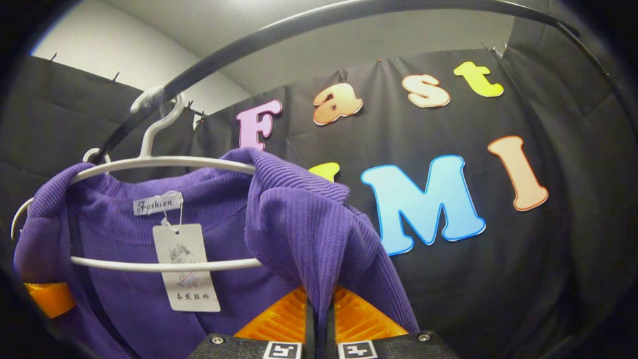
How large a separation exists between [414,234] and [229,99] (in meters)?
2.595

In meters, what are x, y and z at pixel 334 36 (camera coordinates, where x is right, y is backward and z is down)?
(0.159, -1.830, -1.687)

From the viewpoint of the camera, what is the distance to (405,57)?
0.861 meters

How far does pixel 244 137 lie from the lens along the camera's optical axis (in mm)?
1041

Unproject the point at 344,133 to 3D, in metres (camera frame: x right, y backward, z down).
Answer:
(0.100, -0.834, -0.202)

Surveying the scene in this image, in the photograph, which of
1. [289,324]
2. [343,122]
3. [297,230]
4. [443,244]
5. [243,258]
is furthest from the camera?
[343,122]

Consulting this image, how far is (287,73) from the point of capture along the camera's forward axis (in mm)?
2357

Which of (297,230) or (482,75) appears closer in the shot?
(297,230)

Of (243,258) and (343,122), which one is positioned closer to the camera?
(243,258)

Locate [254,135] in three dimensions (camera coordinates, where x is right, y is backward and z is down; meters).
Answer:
(-0.312, -1.017, -0.245)

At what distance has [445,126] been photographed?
0.683 meters

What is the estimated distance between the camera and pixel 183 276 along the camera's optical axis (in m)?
0.140

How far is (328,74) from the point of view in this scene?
1001 millimetres

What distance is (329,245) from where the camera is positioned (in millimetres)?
113

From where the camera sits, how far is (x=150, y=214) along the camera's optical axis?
0.483 feet

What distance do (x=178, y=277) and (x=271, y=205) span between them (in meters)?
0.117

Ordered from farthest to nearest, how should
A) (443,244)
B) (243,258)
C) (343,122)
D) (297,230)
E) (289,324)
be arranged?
(343,122), (443,244), (243,258), (297,230), (289,324)

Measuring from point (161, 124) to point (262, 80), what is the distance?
270.9cm

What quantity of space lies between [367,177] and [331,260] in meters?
0.646

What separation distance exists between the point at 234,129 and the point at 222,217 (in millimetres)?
1053

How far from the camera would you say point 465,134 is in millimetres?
643

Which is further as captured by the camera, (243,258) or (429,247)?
(429,247)

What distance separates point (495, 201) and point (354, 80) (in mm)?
815
